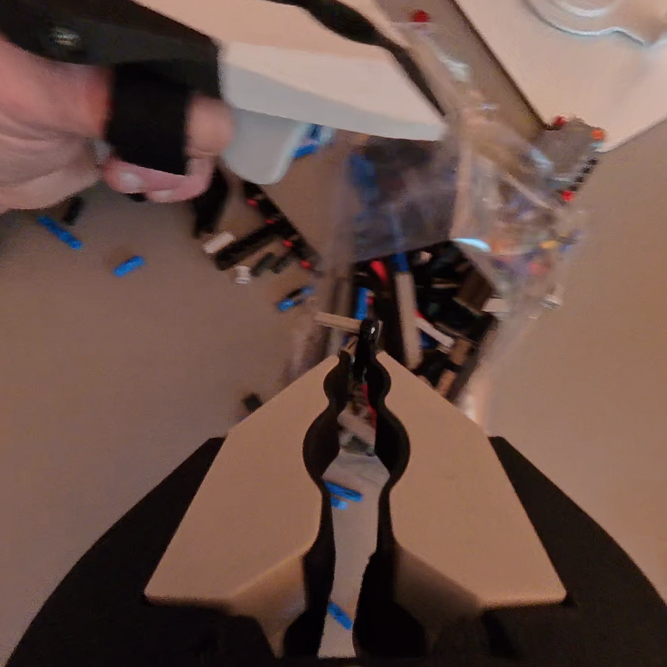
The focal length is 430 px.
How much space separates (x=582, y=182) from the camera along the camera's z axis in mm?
271

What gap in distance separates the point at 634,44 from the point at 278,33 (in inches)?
12.73

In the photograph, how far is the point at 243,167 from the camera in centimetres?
17.0

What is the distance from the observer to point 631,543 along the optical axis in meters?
0.22

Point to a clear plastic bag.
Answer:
(499, 171)

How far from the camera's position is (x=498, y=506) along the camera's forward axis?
73 mm

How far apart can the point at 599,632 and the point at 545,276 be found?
8.73 inches

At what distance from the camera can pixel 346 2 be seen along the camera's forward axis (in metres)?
0.14

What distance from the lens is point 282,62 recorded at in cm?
12.4

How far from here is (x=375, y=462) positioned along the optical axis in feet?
0.74

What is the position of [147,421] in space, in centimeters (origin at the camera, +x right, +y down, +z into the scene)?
(-9.7, 4.8, 22.7)

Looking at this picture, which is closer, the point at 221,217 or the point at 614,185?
the point at 221,217

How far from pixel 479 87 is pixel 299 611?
1.091 feet

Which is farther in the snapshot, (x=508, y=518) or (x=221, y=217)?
(x=221, y=217)

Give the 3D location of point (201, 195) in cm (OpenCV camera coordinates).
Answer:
(-7.4, -7.5, 26.6)

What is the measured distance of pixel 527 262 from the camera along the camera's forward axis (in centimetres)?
22.1

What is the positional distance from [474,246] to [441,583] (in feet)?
0.47
